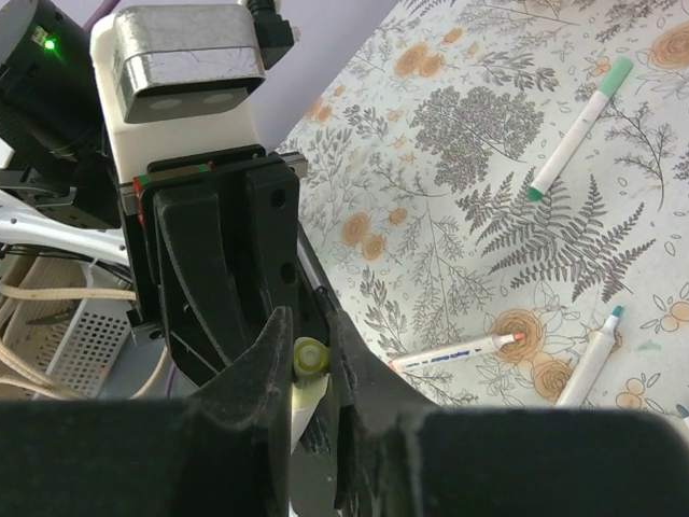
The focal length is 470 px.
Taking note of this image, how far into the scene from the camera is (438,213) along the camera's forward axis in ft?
1.421

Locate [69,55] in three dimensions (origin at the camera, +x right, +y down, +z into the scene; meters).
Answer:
(-0.120, -0.088, 0.195)

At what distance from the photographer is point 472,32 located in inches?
19.77

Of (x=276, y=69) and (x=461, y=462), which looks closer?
(x=461, y=462)

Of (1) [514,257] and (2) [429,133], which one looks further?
(2) [429,133]

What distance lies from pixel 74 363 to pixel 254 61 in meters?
0.733

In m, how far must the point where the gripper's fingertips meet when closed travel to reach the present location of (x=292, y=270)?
0.055

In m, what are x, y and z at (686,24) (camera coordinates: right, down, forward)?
(0.245, -0.168, 0.350)

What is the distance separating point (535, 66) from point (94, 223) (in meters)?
0.388

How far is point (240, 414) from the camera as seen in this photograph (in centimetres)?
6.9

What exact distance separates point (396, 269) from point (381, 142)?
0.169 m

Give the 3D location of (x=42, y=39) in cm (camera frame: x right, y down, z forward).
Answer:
(-12.5, -9.1, 18.5)

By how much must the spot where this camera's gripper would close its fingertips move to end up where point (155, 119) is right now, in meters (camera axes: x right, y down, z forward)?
(-0.058, -0.069, 0.015)

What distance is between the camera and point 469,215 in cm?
40.9

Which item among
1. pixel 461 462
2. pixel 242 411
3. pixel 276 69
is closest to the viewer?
pixel 461 462

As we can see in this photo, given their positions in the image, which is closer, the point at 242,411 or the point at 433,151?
the point at 242,411

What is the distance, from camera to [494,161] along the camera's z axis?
415 millimetres

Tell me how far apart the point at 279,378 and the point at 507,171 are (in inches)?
14.05

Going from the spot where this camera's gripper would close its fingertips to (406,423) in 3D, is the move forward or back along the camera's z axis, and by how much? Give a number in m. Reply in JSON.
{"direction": "back", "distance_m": 0.108}

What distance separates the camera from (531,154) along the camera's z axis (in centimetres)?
39.3

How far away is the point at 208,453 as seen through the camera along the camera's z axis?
44 mm

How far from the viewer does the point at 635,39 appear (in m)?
0.372

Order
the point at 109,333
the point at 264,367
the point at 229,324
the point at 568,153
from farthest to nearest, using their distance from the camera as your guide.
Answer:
the point at 109,333, the point at 568,153, the point at 229,324, the point at 264,367

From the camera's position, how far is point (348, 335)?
0.116m

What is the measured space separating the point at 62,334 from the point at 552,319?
0.709 metres

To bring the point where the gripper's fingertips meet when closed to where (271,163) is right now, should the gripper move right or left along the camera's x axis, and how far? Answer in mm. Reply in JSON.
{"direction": "left", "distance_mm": 20}

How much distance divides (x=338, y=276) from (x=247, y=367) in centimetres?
39.7
